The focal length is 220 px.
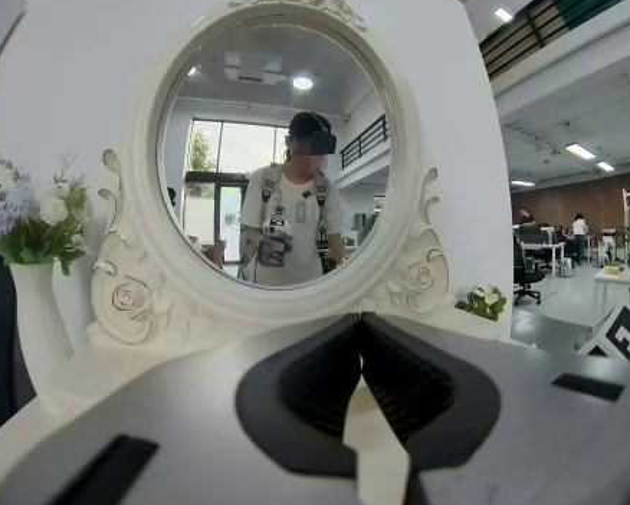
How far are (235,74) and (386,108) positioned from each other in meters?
0.32

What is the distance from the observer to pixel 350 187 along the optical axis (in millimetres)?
390

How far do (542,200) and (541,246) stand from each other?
137.1 centimetres

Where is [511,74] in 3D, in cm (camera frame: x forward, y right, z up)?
(123.3, 206.1, 184.5)

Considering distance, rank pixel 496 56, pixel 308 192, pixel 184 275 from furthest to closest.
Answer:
1. pixel 496 56
2. pixel 308 192
3. pixel 184 275

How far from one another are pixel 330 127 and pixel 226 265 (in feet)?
1.03

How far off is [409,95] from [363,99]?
0.10 meters

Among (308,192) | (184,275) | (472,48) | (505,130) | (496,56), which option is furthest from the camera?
(505,130)

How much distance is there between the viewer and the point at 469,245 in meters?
0.47

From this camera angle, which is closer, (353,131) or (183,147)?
(183,147)

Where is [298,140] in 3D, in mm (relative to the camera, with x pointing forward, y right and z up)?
(368, -36, 204)

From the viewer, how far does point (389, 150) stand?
397 millimetres

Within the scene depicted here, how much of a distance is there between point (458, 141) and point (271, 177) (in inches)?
18.64

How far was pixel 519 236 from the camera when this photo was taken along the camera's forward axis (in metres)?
3.29

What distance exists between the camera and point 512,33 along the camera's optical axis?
1065 millimetres

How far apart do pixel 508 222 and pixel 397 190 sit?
454 millimetres

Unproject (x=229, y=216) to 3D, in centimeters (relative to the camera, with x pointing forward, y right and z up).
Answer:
(35.6, -14.3, 5.6)

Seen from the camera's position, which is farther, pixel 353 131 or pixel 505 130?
pixel 505 130

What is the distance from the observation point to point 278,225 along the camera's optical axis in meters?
0.37

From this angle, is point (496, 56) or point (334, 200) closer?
point (334, 200)

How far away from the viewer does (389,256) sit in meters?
0.38

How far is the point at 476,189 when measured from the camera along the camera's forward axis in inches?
18.23

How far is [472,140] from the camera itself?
0.45m
